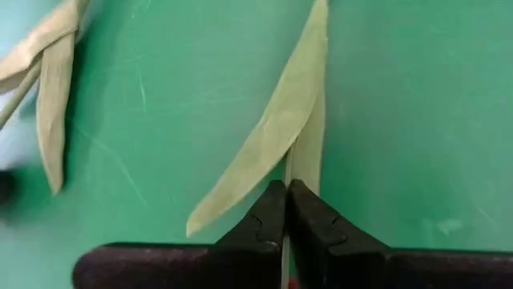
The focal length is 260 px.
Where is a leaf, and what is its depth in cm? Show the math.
Position in the image: (58, 54)
Opposite edges: (47, 175), (58, 41)
Size in the image = sqrt((58 - 47)**2 + (175 - 41)**2) = 134 px
True size ~ 7.1 cm
Depth = focal length * true size / size in the image = 260 * 7.1 / 134 = 13.8 cm
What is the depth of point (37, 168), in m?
0.148
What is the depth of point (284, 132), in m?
0.116
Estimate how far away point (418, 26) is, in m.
0.111
